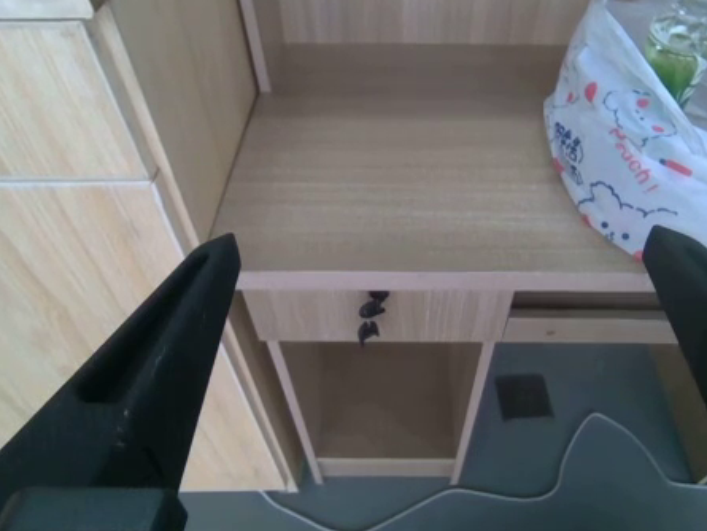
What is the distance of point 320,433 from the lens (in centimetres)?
90.8

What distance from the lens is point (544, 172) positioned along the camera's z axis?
547 millimetres

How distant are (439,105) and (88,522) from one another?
618 millimetres

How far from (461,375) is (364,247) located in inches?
14.98

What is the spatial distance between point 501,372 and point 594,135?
689mm

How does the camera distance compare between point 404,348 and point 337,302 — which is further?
point 404,348

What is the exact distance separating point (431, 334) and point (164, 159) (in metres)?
0.315

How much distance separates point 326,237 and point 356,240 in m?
0.030

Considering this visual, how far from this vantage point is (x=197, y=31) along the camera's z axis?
0.481 m

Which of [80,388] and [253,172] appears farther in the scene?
[253,172]

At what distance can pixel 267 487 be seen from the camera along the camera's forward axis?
2.949 feet

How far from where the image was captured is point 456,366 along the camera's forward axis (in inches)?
32.63

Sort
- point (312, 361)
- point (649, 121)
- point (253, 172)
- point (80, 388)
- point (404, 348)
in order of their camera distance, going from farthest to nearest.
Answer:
1. point (404, 348)
2. point (312, 361)
3. point (253, 172)
4. point (649, 121)
5. point (80, 388)

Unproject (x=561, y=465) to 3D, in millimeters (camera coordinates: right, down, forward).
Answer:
(393, 377, 940)

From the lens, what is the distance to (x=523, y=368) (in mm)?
1051

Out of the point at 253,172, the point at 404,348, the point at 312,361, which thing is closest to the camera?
the point at 253,172

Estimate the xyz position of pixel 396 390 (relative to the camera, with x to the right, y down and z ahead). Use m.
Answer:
(0.081, 0.232, 0.943)

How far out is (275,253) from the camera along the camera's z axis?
498 millimetres

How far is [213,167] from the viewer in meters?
0.525

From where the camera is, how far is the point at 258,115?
24.93 inches

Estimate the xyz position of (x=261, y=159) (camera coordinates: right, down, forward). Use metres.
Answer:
(-0.100, -0.114, 0.583)

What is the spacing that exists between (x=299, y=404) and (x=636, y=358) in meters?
0.740
